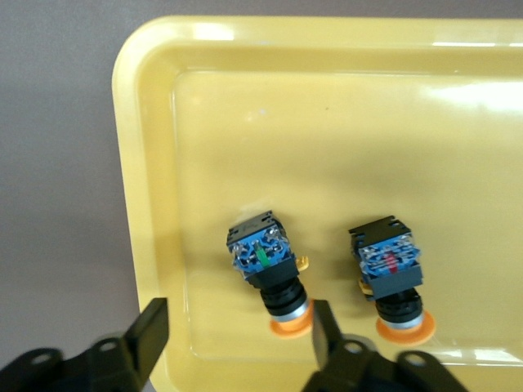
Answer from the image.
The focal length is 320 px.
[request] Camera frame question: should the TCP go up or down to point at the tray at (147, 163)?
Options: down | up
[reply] up
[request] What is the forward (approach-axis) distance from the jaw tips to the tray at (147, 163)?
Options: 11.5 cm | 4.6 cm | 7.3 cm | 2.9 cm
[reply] 2.9 cm
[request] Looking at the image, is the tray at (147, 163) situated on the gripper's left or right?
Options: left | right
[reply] left
